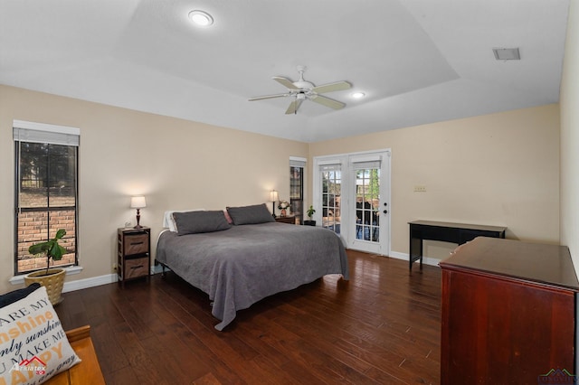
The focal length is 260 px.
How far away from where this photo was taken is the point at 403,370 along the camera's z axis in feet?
6.22

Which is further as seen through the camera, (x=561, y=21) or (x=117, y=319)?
(x=117, y=319)

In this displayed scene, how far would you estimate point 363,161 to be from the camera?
543 centimetres

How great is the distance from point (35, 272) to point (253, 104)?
3687 mm

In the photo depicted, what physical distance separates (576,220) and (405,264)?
3.40 m

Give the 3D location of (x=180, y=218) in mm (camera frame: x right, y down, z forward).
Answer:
(-1574, 372, 3777)

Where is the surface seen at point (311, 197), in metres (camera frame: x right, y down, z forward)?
(0.54, 0.12, 6.40)

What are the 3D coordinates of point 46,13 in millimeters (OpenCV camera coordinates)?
(-1932, -1428, 2080)

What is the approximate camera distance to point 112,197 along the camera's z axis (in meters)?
3.67

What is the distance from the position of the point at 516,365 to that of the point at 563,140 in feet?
8.06

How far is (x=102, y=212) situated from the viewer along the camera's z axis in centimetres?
359

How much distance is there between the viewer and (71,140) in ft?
11.0

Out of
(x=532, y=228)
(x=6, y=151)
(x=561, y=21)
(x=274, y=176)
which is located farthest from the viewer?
(x=274, y=176)

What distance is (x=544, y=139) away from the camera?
3.49m

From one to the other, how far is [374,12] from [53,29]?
2.77 metres

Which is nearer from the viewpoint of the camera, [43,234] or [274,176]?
[43,234]

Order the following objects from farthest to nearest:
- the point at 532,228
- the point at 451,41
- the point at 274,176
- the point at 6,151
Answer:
the point at 274,176 > the point at 532,228 > the point at 6,151 > the point at 451,41

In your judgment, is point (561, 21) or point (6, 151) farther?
point (6, 151)

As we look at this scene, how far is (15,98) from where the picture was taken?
9.87 feet

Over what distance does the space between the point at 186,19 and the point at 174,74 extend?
1285 millimetres

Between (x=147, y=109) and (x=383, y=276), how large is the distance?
14.2ft

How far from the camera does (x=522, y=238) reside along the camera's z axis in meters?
3.63

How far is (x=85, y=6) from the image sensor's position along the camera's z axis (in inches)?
82.2
